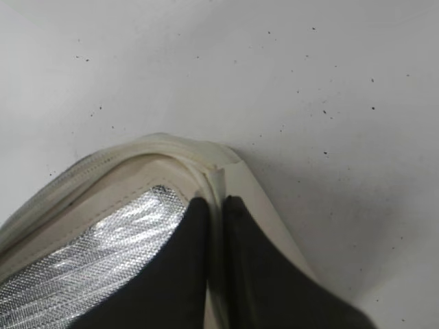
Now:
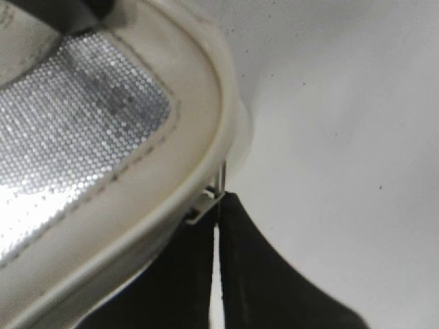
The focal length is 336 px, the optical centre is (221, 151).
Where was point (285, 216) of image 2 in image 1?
out of view
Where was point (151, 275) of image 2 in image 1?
on the gripper
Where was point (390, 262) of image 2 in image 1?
out of view
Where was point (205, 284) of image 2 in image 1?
on the gripper
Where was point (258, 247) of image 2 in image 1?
on the gripper
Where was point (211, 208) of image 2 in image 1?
on the gripper
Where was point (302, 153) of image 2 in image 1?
out of view
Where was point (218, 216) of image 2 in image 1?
on the gripper
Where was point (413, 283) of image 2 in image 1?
out of view
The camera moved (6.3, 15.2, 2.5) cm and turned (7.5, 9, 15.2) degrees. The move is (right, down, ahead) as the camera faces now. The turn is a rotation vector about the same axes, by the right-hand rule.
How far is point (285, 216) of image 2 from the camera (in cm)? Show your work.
In image 1: out of view, so can't triangulate
Depth by eye ≈ 17.5 cm
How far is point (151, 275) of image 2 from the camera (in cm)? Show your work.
In image 1: it moves with the camera, so can't triangulate
Depth by eye ≈ 7.2 cm
